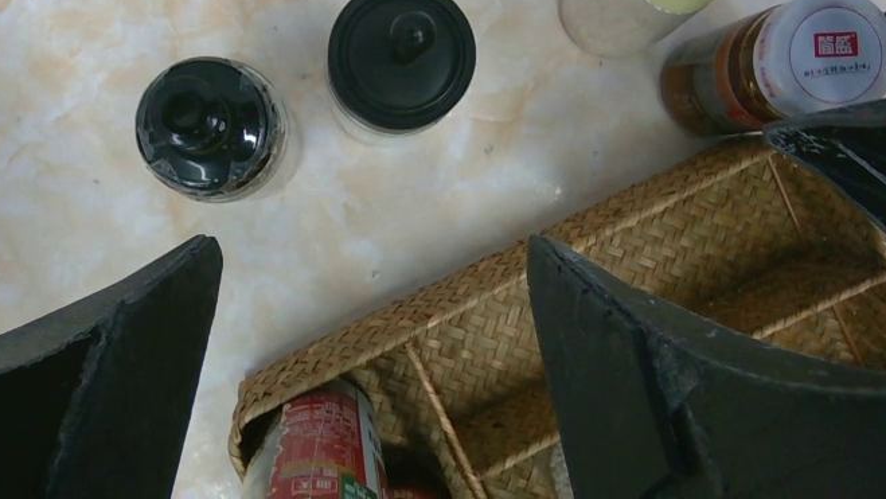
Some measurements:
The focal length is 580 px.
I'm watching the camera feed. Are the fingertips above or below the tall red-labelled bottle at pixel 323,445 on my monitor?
above
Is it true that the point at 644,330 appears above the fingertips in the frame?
no
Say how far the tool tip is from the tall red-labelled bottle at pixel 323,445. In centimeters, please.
12.7
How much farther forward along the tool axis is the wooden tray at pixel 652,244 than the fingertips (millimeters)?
117
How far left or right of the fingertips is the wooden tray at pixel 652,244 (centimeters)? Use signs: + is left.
-17.3
